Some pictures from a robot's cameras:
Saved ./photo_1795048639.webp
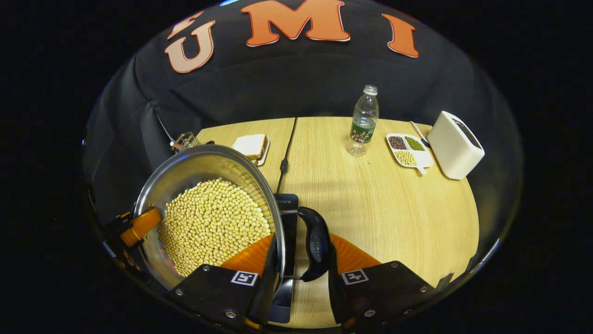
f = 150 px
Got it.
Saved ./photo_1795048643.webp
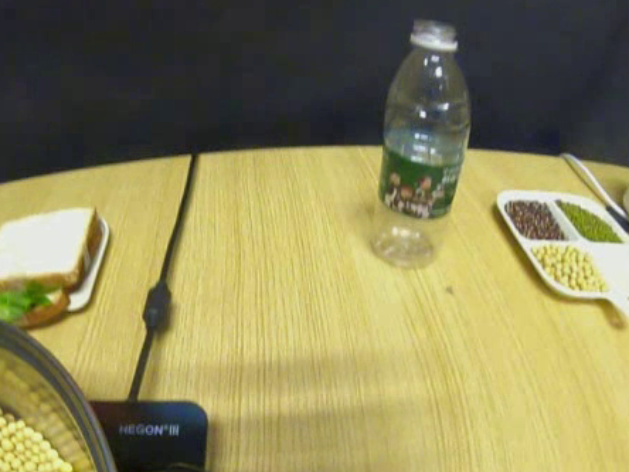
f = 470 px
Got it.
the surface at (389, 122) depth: 34.9 centimeters
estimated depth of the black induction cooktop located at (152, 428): 24.2 centimeters
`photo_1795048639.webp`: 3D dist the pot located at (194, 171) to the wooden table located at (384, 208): 39.3 centimeters
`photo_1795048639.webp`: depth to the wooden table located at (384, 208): 30.7 centimeters
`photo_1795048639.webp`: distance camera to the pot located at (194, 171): 20.4 centimeters
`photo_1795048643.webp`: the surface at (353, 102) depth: 63.8 centimeters
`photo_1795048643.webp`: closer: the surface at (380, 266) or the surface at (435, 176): the surface at (435, 176)
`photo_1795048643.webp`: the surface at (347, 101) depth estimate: 63.7 centimeters
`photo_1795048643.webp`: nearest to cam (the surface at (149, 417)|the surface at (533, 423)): the surface at (149, 417)
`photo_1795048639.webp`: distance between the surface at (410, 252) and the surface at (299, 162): 39.8 centimeters
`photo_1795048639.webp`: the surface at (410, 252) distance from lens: 22.9 centimeters
